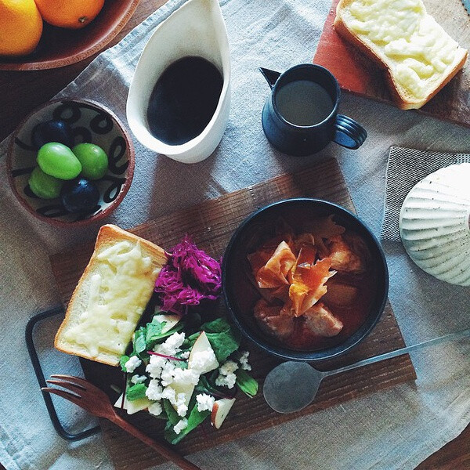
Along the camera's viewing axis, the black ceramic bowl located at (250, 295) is 75.0 cm out.
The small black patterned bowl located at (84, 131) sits 77.8 cm from the camera.
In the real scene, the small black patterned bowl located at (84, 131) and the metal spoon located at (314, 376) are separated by 28.5 cm, point to point.
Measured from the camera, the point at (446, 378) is 78.8 cm away.
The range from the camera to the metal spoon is 75.4 cm.
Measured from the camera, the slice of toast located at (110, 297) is 74.1 cm away.
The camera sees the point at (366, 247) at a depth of 73.8 cm.
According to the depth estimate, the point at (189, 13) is 70.8 cm from the camera.
